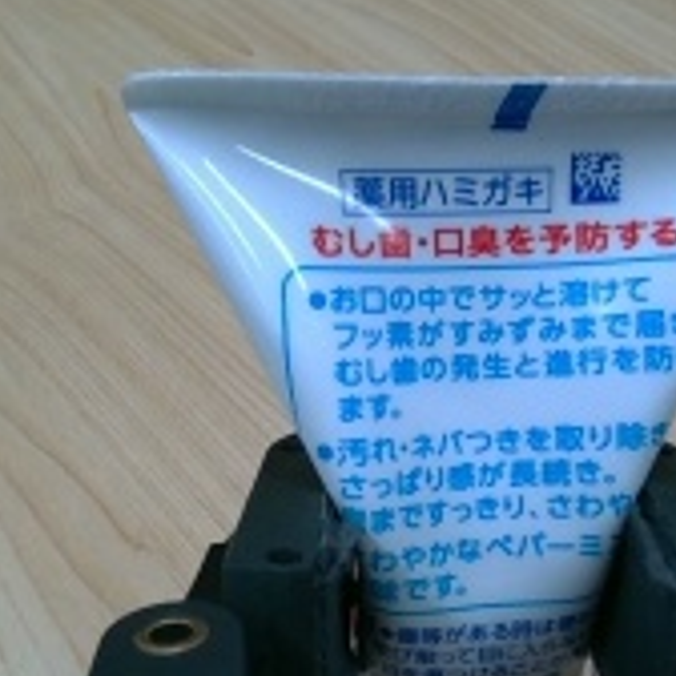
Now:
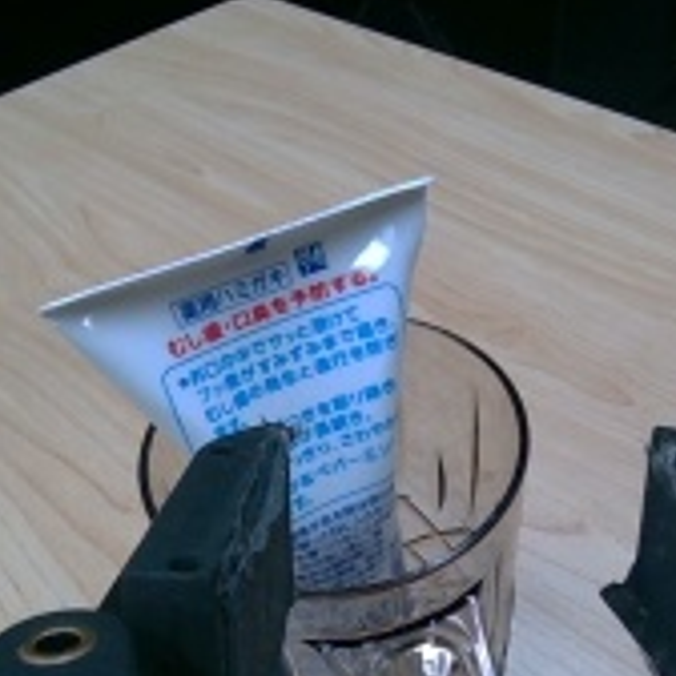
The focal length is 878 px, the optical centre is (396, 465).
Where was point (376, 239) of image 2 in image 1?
moved
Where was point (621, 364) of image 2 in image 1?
out of view
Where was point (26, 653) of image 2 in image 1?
on the gripper
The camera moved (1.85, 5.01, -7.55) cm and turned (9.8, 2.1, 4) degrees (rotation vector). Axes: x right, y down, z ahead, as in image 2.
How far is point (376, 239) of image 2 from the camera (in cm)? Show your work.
In image 1: it moved, so can't triangulate
Depth by eye ≈ 13.4 cm
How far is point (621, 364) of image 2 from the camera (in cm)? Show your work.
In image 1: out of view, so can't triangulate
Depth by eye ≈ 32.9 cm
